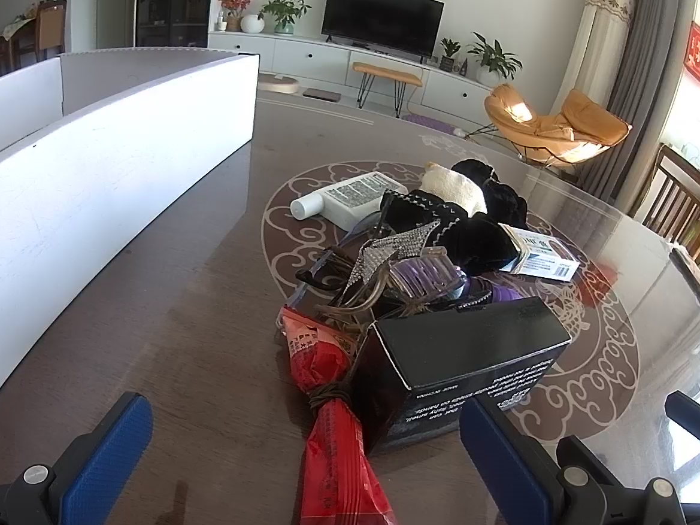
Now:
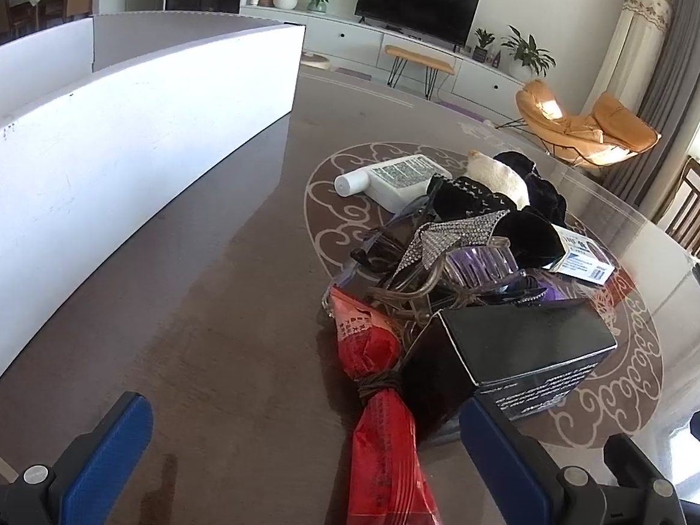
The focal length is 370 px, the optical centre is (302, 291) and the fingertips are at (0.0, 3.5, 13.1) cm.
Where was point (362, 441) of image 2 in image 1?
[314, 449]
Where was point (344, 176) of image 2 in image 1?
[299, 200]
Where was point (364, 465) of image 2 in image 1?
[314, 471]
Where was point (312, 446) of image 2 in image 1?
[272, 456]
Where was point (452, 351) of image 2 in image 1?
[387, 359]
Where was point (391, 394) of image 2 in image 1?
[338, 404]
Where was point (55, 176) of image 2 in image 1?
[25, 221]
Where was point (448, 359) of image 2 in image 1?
[386, 367]
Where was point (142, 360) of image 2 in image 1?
[113, 386]
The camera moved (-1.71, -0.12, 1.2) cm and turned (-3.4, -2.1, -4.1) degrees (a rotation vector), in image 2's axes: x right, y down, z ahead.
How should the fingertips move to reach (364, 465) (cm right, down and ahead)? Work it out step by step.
In image 1: (314, 471)
Lens distortion: too large to triangulate
Depth ≈ 11.9 cm
Right of the camera ≈ 2.2 cm
Down from the camera ≈ 6.1 cm
Offset = (right, down, depth) - fingertips = (2.2, 6.1, 11.9) - (0.0, 3.5, 13.1) = (2.2, 2.6, -1.2) cm
Between the fingers? no
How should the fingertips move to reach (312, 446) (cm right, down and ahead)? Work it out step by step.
In image 1: (272, 456)
Lens distortion: too large to triangulate
Depth ≈ 14.3 cm
Right of the camera ≈ 0.4 cm
Down from the camera ≈ 6.4 cm
Offset = (right, down, depth) - fingertips = (0.4, 6.4, 14.3) - (0.0, 3.5, 13.1) = (0.4, 2.9, 1.2) cm
Between the fingers? no
